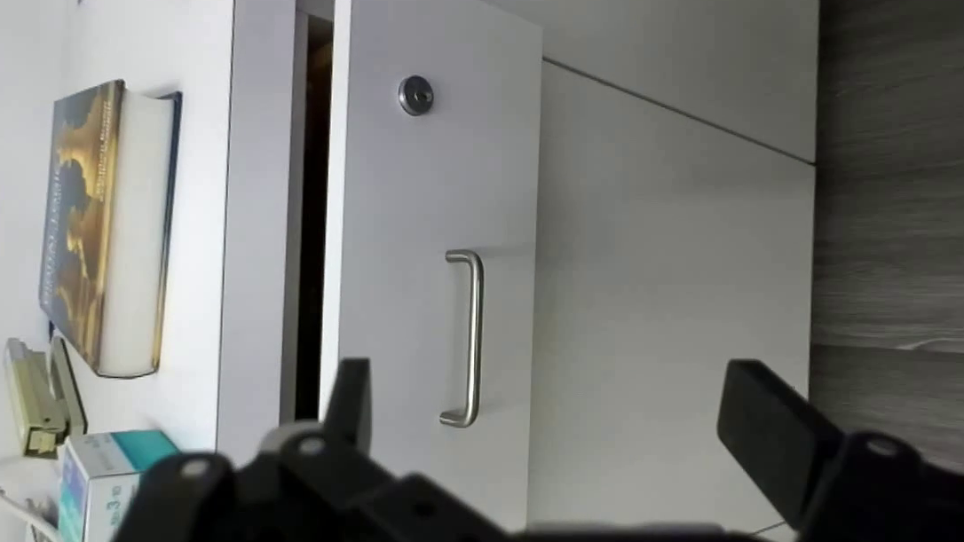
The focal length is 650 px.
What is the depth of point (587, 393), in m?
0.576
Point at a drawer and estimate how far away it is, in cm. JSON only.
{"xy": [416, 227], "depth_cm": 39.5}
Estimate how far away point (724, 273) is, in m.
0.742
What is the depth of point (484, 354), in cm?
42.5
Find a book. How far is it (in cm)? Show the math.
Location: (110, 227)
Endpoints: (95, 372), (119, 80)
Size in pixels = √((119 - 95)² + (372 - 80)²) = 293 px
Actual size ≈ 19.5 cm
Depth = focal length · actual size / size in pixels = 650 · 19.5 / 293 = 43.3 cm
